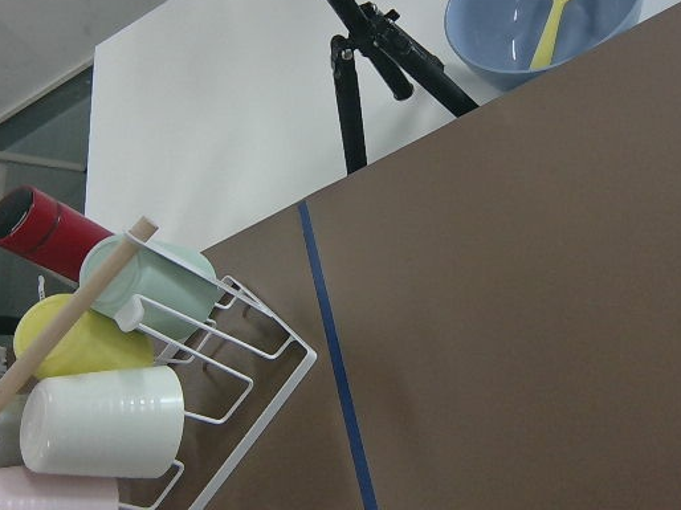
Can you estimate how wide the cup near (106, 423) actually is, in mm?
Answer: 66
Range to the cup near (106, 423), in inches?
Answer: 15.5
